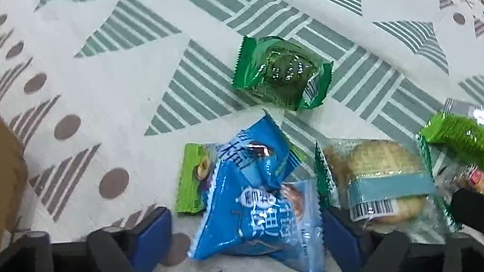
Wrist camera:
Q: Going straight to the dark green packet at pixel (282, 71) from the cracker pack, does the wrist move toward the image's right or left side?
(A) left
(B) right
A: (A) left
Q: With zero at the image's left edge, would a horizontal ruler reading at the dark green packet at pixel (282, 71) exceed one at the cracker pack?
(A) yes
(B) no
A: (B) no
